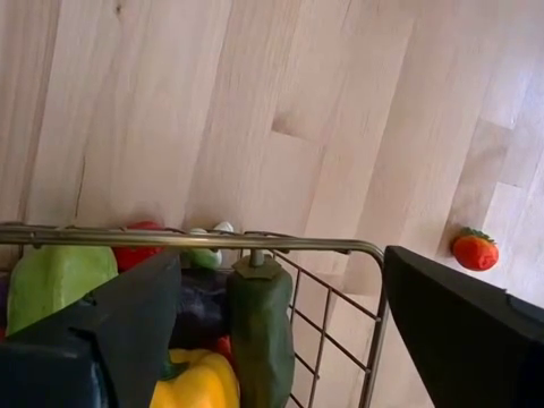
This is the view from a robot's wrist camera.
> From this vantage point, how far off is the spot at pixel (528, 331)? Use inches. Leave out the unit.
2.6
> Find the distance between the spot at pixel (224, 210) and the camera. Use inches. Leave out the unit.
10.3
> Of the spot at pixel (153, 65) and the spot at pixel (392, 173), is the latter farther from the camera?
yes
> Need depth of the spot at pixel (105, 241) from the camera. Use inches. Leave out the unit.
4.5
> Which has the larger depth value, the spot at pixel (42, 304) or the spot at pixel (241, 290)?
spot at pixel (241, 290)
